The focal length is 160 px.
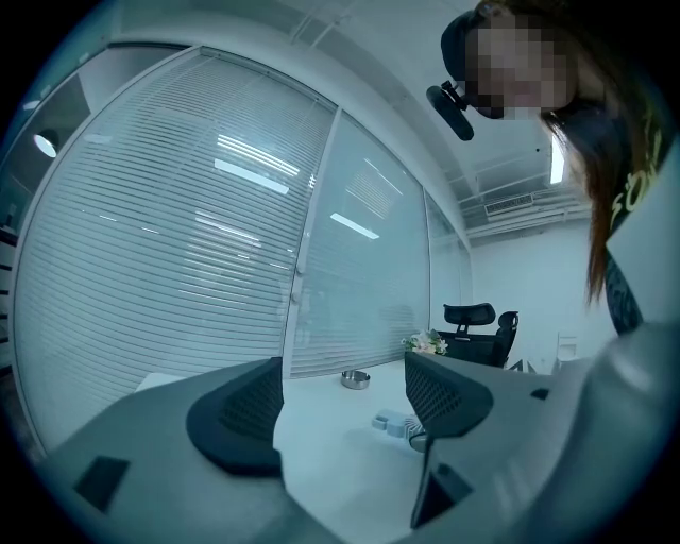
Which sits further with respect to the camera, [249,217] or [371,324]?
[371,324]

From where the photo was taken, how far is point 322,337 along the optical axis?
0.58 meters

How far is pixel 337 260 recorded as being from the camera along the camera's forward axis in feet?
2.18

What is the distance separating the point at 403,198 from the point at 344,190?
2.029 feet

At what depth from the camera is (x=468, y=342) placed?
76.3 centimetres

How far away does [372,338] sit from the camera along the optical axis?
73.8 cm

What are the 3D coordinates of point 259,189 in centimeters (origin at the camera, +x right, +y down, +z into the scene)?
(-29.6, -29.9, 49.2)

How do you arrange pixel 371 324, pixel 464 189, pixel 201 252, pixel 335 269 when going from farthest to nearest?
pixel 464 189 → pixel 371 324 → pixel 335 269 → pixel 201 252

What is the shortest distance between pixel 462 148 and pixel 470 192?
1038 mm

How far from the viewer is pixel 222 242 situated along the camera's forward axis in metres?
0.41

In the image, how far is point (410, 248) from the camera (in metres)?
1.08

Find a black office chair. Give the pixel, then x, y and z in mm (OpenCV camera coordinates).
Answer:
(481, 349), at (807, 440, 708)

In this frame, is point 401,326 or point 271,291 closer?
point 271,291

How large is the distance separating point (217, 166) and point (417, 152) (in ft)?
6.69

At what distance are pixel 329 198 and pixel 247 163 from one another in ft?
1.21

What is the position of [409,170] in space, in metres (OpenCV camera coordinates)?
(0.620, -0.968, 1.284)

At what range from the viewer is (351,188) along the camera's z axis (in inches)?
30.54

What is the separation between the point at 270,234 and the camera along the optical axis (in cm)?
50.4
